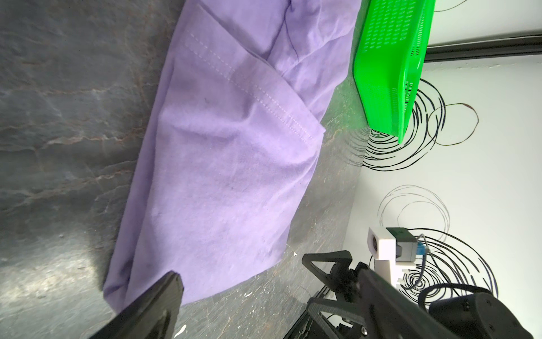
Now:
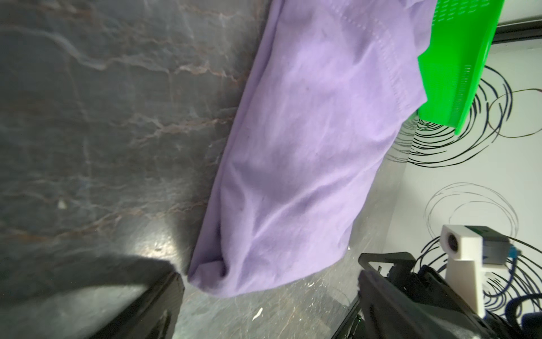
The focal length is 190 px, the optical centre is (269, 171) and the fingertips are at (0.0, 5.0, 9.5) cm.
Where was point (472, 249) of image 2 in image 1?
[387, 249]
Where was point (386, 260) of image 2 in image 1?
[326, 259]
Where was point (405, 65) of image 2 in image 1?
[297, 111]
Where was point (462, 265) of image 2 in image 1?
[381, 263]
